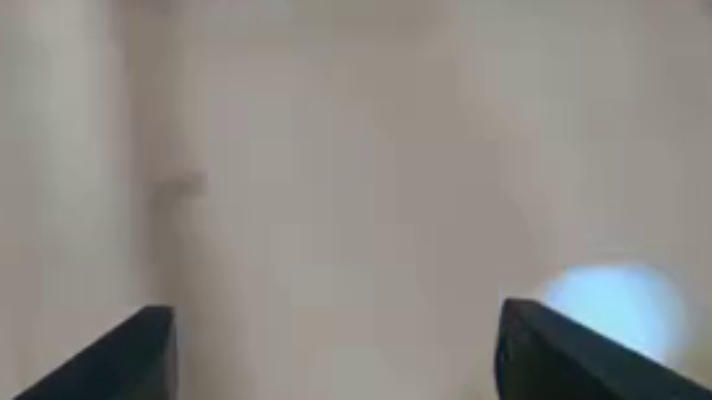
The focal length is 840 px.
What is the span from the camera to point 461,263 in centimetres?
26.0

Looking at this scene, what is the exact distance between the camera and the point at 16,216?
406mm

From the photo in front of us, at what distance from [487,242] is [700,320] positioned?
0.065m

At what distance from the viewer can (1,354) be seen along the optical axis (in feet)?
1.229

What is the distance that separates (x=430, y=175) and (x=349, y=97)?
1.50 inches

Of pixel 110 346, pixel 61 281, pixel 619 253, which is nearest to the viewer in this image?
pixel 110 346

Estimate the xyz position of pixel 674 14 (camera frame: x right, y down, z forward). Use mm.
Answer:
(112, -66, 312)

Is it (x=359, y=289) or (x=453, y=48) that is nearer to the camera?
(x=359, y=289)

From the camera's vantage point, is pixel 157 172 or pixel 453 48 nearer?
pixel 453 48

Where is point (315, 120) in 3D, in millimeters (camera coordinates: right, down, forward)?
(-14, -26, 276)

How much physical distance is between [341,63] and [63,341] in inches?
7.76

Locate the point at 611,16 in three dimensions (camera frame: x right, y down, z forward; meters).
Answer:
(0.089, -0.065, 0.309)

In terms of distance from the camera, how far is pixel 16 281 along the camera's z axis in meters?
0.391

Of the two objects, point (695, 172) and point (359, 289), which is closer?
point (359, 289)

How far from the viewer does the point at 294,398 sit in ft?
0.770

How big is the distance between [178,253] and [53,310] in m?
0.065

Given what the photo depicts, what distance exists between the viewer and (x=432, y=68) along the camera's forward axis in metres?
0.291

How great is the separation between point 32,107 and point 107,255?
99mm

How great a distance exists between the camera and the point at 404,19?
0.981ft

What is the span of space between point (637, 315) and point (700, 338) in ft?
0.256

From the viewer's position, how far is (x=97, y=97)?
44.2cm

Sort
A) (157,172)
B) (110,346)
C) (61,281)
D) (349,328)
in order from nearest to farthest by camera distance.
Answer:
1. (110,346)
2. (349,328)
3. (61,281)
4. (157,172)

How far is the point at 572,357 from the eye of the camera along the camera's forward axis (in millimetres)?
90
